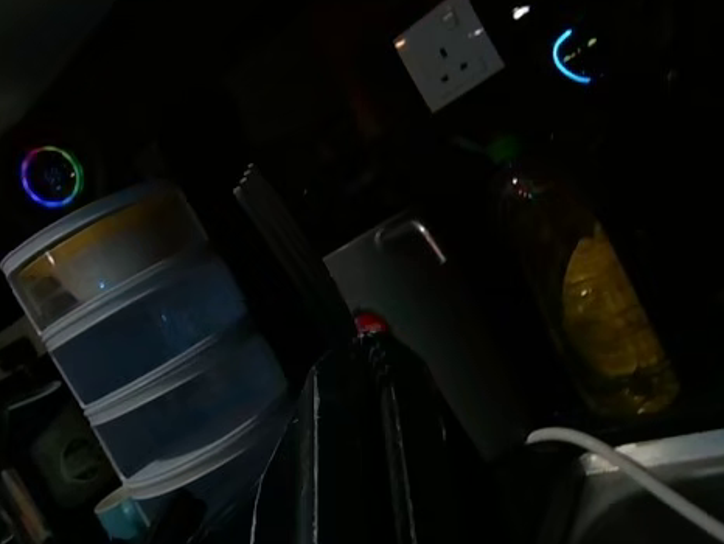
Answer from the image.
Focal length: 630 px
The depth of pixel (564, 247) is 0.54 m.
From the lens, pixel (176, 196) is about 0.72 m away.
The camera is separated from pixel (378, 342) by 0.09 m.
In camera coordinates, pixel (381, 252) has a depth of 0.55 m.
Between pixel (378, 342) and pixel (176, 196), the distance is 0.67 m.
